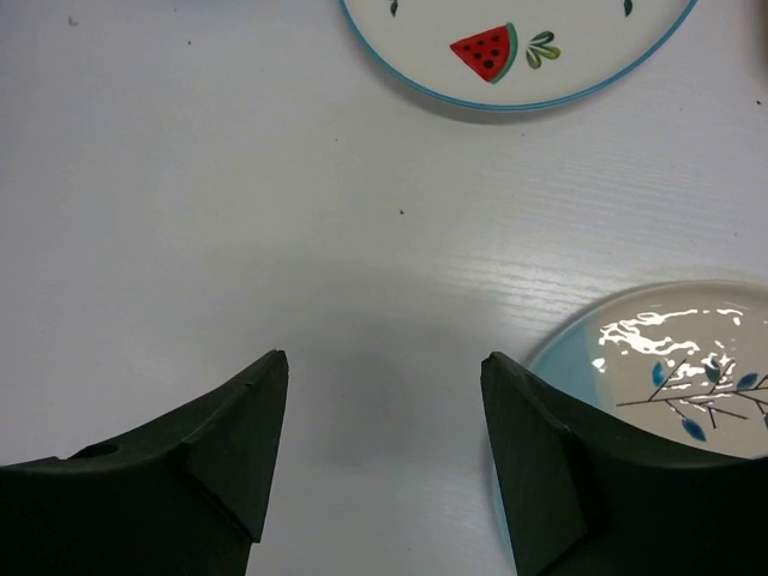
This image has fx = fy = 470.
[request] Sideways adjustment for the fruit plate located at (486, 54)?
[reply] Should be 5.8 centimeters right.
[request] How far forward along the gripper's axis does the fruit plate located at (486, 54) sit relative to the gripper's fingertips?
[reply] About 19.3 centimeters, forward only.
